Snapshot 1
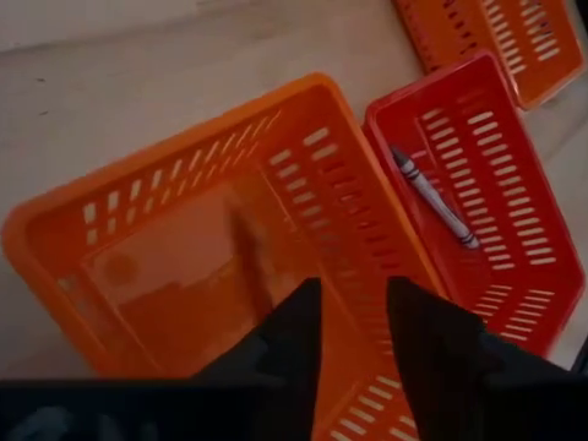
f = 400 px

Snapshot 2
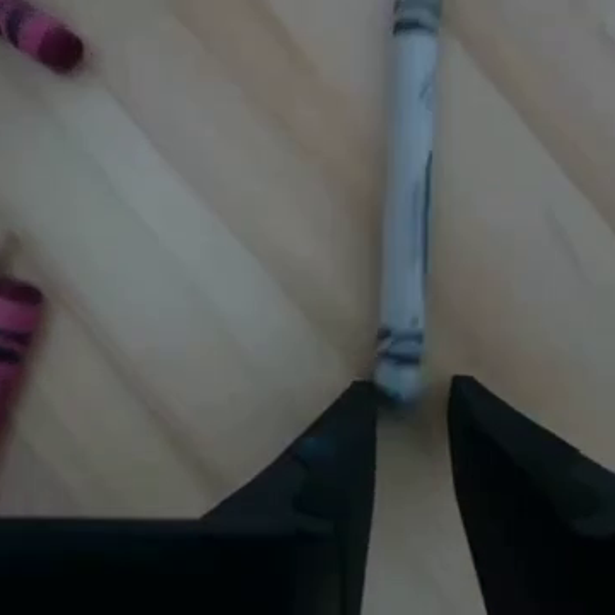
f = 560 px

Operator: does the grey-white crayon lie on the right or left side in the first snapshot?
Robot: Right.
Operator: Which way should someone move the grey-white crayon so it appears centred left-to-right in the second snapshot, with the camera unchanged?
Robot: Left.
